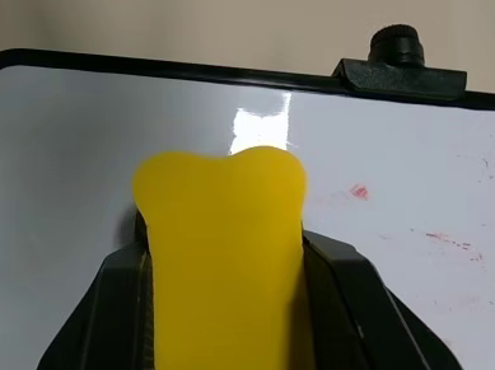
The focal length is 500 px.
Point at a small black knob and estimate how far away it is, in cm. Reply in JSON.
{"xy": [395, 45], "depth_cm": 12.0}
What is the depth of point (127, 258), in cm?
9.0
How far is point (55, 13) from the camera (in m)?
0.160
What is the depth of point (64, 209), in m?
0.105
